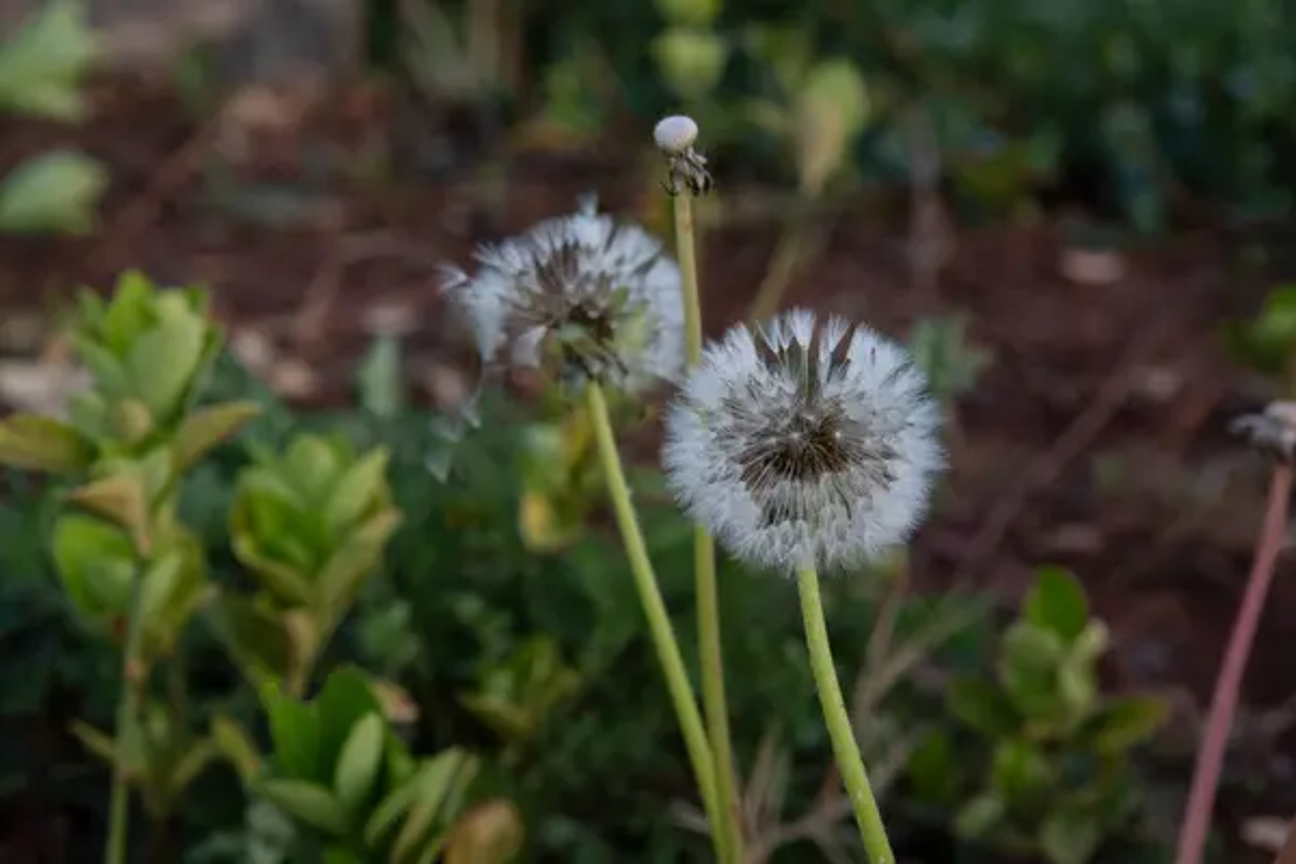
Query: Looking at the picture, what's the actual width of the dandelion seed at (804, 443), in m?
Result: 0.043
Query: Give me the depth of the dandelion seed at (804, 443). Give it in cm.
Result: 46.5
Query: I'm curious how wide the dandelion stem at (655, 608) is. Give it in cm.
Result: 0.3
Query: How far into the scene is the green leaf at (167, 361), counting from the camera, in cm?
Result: 58.0
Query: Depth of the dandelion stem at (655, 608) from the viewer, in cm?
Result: 52.1
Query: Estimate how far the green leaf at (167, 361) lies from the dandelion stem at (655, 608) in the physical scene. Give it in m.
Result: 0.119
